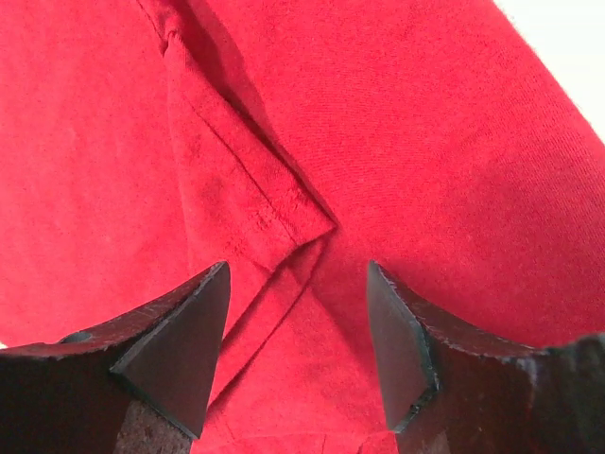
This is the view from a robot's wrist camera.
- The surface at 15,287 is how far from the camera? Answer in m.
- 0.268 m
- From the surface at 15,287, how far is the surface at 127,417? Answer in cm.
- 26.9 cm
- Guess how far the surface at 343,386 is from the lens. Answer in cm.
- 18.4 cm
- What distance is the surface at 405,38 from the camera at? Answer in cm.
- 13.1 cm
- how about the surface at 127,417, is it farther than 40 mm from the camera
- yep
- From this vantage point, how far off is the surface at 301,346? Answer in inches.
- 7.4 in
